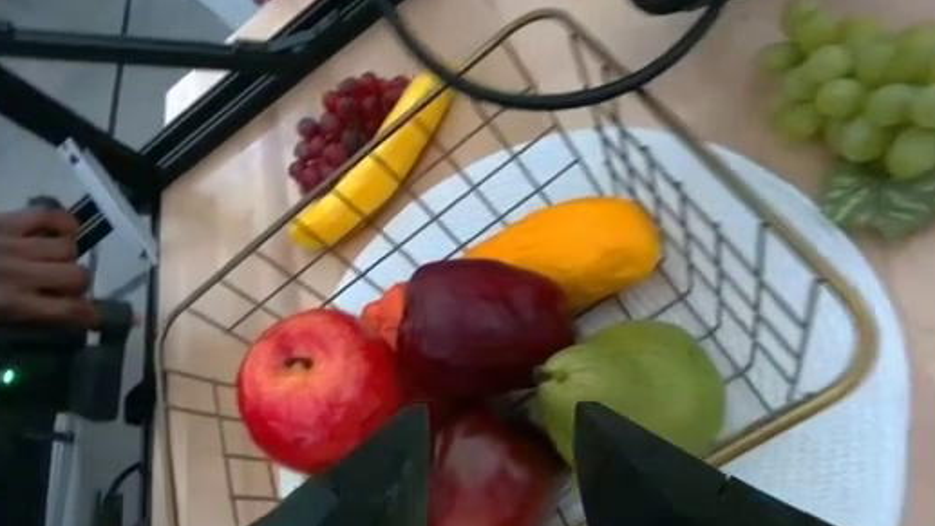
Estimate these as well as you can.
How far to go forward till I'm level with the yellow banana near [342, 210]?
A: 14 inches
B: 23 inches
A
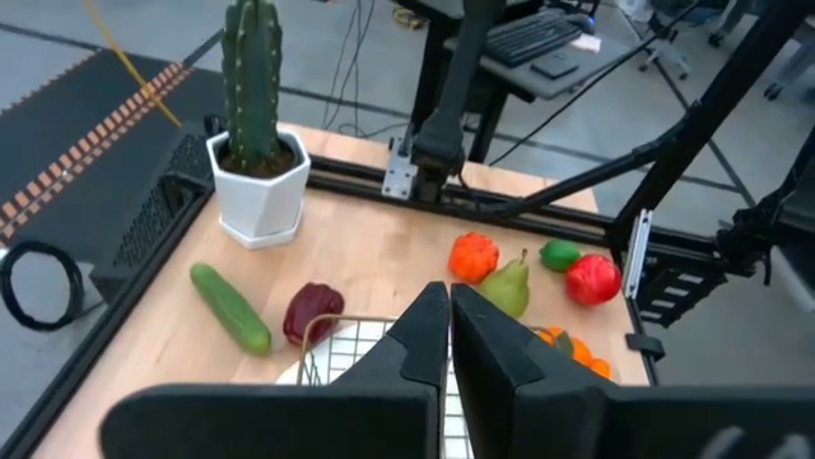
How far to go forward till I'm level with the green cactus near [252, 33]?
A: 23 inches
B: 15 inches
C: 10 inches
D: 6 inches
B
